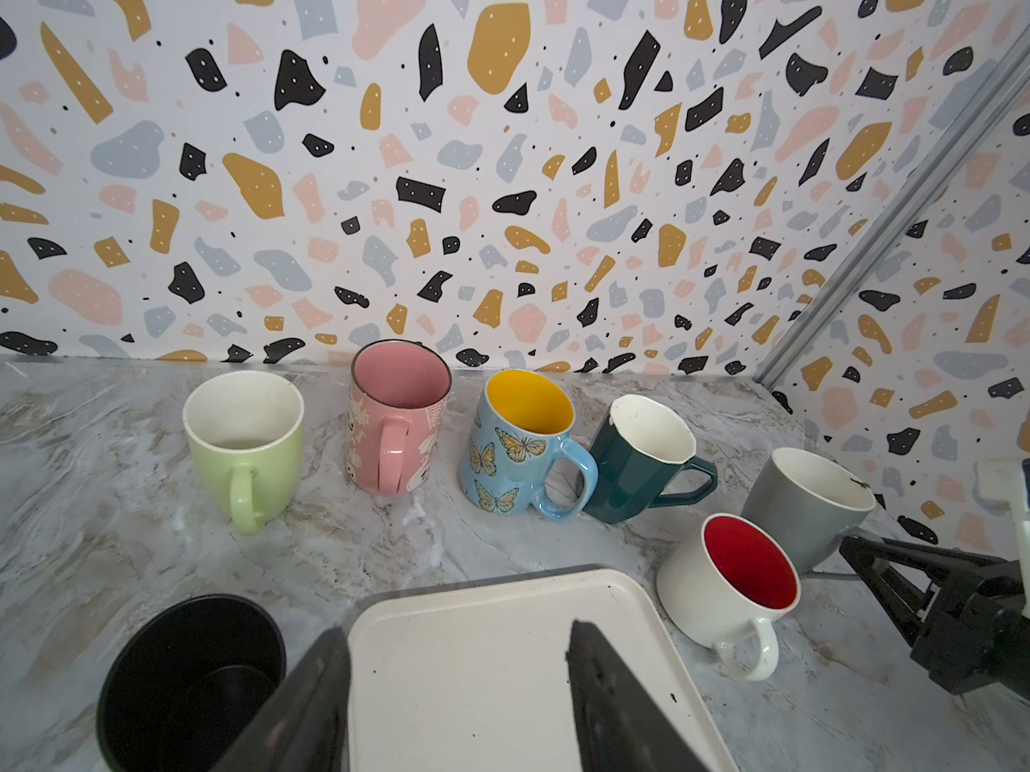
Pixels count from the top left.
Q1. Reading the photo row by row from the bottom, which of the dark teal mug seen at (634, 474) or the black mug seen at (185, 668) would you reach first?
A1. The black mug

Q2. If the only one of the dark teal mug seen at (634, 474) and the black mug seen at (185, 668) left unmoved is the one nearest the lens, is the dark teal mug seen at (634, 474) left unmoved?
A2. No

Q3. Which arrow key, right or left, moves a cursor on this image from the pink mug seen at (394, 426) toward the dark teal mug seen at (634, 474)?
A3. Right

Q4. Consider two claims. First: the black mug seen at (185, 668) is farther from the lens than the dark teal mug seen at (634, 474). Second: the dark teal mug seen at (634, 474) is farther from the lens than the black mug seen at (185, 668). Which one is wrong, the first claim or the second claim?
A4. The first claim

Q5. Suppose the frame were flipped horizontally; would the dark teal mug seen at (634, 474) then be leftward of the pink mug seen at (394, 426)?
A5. Yes

